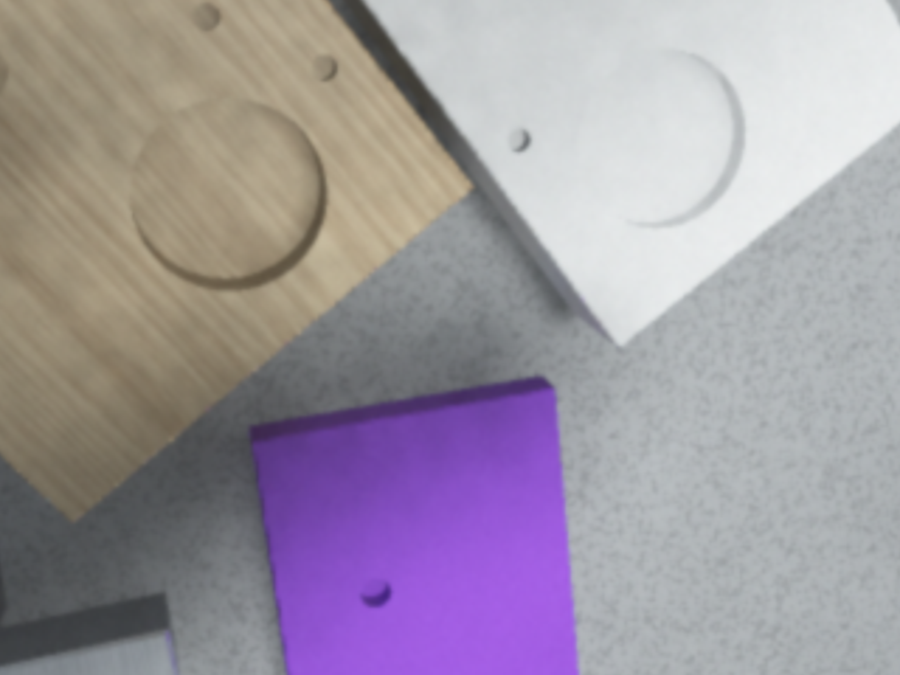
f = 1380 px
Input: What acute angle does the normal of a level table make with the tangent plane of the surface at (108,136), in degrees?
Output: 90
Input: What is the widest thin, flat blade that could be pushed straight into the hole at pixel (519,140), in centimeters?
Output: 0.4
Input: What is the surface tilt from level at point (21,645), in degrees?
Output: 90
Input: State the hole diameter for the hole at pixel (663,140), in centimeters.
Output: 3.4
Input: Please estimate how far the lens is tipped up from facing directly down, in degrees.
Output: 20
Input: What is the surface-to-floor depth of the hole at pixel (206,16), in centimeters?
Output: 0.4
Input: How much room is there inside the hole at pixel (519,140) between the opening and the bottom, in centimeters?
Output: 0.4
